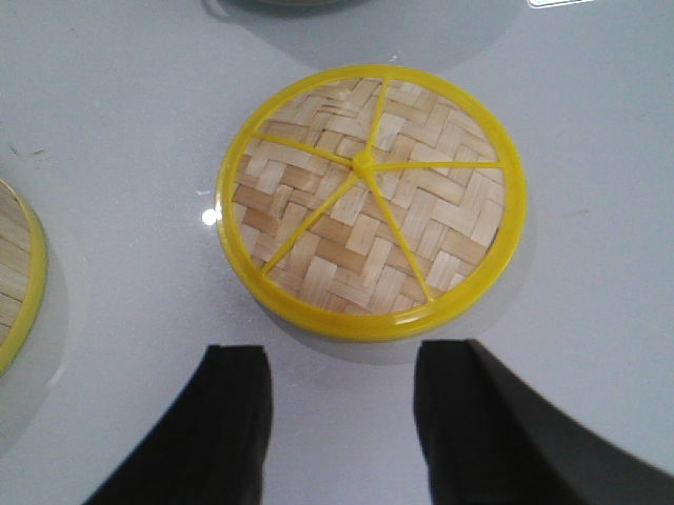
Input: how wide would u say the woven lid at <371, 186> is
No need to be exact. Say it as you would aloud.
Output: Twenty-two centimetres
